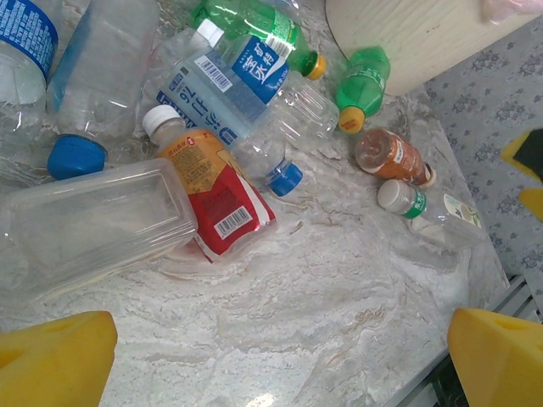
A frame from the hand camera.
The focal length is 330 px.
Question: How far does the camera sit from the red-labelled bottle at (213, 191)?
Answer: Approximately 231 mm.

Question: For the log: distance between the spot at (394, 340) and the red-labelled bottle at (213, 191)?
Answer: It comes to 279 mm.

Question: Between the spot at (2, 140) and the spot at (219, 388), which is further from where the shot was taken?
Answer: It's the spot at (219, 388).

